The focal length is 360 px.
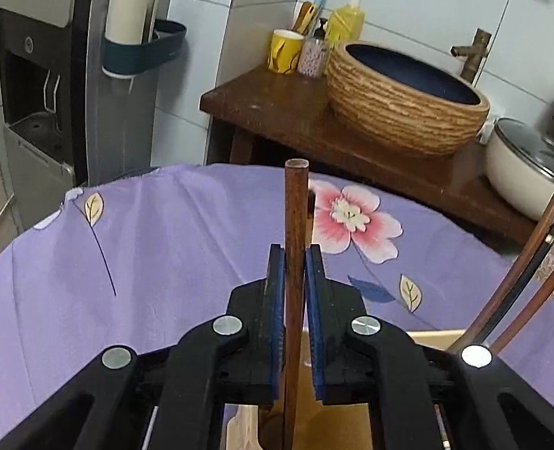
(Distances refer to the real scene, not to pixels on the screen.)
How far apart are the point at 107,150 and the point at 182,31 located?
322mm

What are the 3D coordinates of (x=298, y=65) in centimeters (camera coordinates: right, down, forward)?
(5.7, -43.4, 91.8)

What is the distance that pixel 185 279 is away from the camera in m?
0.37

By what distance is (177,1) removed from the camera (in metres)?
0.67

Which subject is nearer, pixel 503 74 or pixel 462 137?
pixel 462 137

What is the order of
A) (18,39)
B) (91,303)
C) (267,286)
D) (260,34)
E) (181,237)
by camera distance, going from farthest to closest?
(260,34), (18,39), (181,237), (91,303), (267,286)

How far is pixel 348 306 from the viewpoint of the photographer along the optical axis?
0.09 m

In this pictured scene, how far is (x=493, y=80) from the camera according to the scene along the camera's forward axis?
851 millimetres

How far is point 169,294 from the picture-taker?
0.35m

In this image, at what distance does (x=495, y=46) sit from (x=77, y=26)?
103.7 centimetres

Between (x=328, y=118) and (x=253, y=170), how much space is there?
31.4 centimetres

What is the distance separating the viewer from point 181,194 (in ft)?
1.47

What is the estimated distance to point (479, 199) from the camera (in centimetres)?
63.9

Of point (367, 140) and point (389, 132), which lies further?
point (367, 140)

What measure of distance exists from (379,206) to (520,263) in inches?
14.30

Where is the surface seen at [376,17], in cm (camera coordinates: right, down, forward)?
(28.6, -58.5, 88.2)

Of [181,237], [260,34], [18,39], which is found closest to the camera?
[181,237]

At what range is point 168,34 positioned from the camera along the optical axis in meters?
0.62

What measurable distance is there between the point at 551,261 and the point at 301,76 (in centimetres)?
78.3

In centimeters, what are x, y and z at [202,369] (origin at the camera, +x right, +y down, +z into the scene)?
(-1.5, 3.1, 7.0)

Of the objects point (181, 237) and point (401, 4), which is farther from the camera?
point (401, 4)

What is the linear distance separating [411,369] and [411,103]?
0.62 meters

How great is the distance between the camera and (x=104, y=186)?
43.3 centimetres
